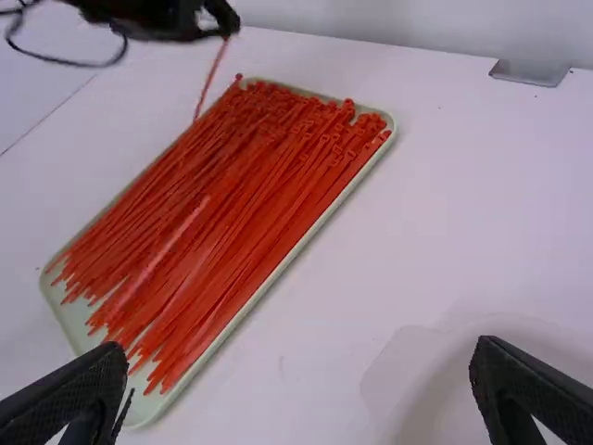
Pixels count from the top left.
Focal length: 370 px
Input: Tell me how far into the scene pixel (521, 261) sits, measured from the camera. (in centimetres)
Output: 25.9 cm
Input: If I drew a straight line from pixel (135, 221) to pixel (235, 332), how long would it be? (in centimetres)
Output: 20.0 cm
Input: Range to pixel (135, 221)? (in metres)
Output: 0.418 m
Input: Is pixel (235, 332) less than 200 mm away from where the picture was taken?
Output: No
